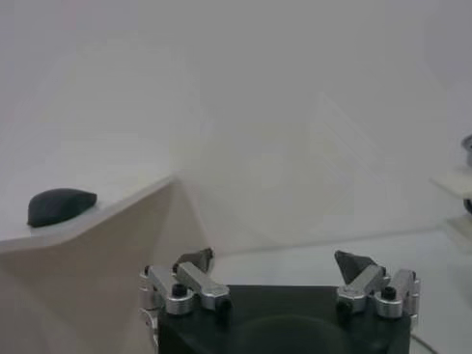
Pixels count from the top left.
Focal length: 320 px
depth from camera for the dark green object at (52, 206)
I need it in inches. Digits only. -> 16.3
